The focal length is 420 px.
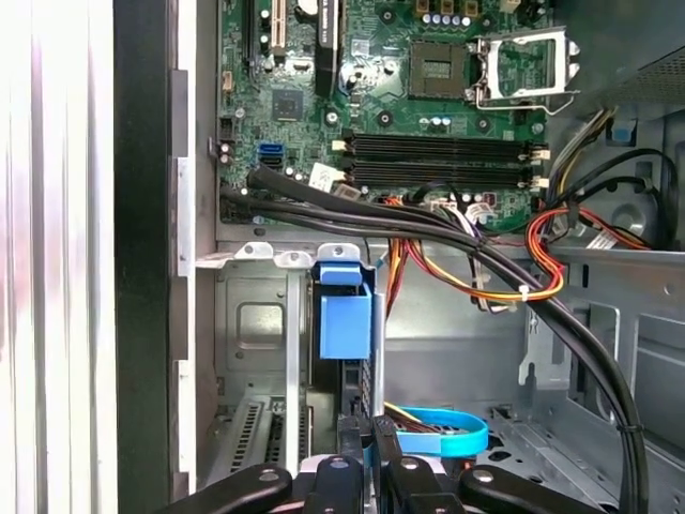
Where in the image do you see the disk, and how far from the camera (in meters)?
[354,391], 0.183 meters

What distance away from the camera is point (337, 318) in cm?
17.6

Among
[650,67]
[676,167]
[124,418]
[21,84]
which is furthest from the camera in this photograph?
[676,167]

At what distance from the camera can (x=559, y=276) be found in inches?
10.20

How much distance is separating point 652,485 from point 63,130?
438 millimetres

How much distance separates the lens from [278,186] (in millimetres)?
249

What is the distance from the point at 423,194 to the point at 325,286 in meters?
0.138

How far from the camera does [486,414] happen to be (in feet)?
1.126

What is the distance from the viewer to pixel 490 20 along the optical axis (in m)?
0.314

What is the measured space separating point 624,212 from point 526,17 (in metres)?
0.173

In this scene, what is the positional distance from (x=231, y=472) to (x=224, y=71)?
0.852 ft

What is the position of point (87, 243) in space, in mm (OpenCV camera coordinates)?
(-194, -14, 318)

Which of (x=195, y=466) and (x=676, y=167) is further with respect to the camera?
(x=676, y=167)

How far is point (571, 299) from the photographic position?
0.294 metres

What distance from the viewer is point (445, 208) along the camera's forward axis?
0.967ft

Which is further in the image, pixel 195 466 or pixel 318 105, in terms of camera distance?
pixel 318 105

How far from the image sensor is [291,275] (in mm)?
177

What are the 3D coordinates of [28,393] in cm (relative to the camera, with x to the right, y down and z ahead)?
(-24.0, 10.1, 32.0)
